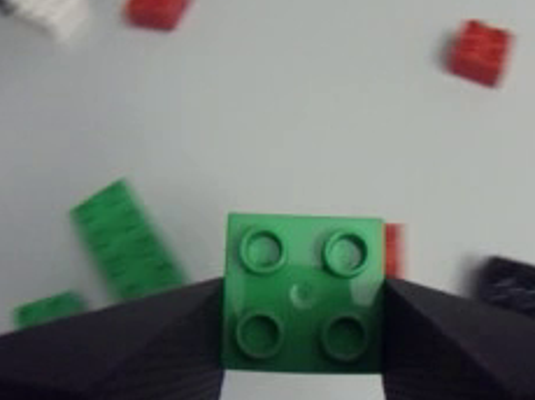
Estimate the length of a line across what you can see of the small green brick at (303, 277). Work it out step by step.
Physical span ≈ 3.2 cm
Edge pixels: (299, 370), (307, 217)
Span in the image = √((307 - 299)² + (370 - 217)²) = 153 px
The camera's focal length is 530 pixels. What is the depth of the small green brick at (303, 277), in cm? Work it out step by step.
Depth = focal length · physical span / span in the image = 530 · 3.2 / 153 = 11.1 cm
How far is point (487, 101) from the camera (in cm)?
29.3
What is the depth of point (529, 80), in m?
0.302
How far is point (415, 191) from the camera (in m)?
0.262
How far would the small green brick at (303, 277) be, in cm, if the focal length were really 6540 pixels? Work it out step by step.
Depth = focal length · physical span / span in the image = 6540 · 3.2 / 153 = 136.8 cm
